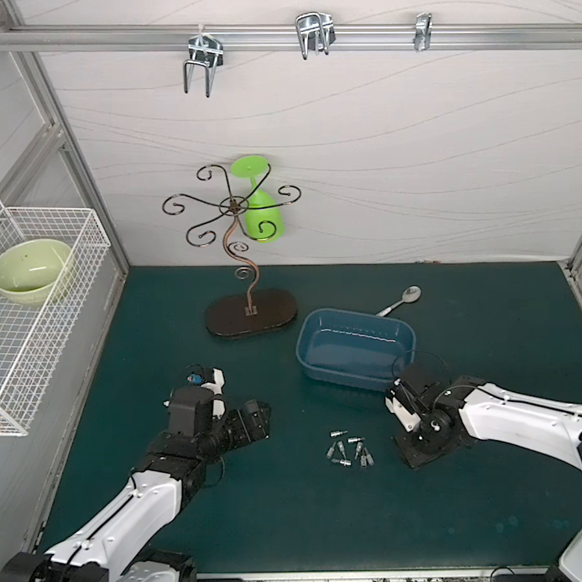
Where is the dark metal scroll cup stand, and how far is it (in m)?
(233, 319), 1.093 m
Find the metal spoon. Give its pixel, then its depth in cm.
(411, 293), 116.3 cm
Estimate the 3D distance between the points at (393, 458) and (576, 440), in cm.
45.7
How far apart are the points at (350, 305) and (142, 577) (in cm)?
70.0
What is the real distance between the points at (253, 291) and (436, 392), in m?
0.51
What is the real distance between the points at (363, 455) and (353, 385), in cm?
14.9
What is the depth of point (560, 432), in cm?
52.2
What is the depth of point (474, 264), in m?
1.26
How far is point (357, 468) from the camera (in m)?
0.90
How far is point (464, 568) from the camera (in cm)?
79.4
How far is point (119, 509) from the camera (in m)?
0.53
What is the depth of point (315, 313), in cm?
105.6
